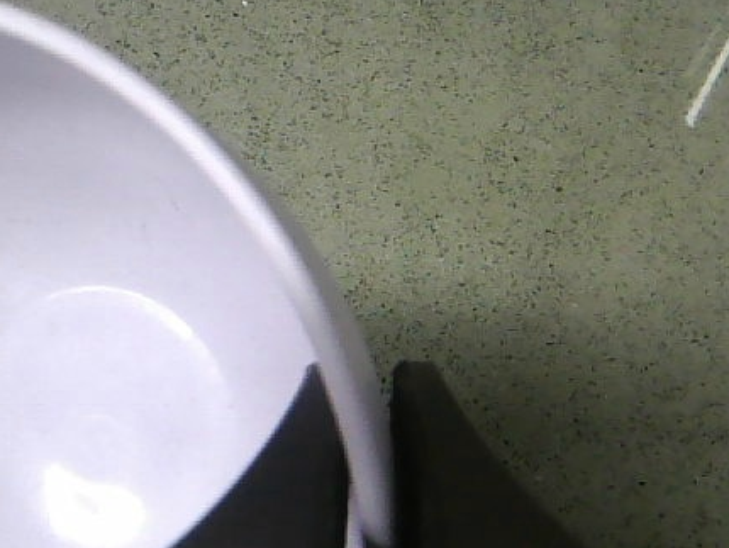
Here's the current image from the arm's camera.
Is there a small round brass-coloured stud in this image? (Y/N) N
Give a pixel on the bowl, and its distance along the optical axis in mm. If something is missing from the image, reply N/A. (x=55, y=394), 151 mm
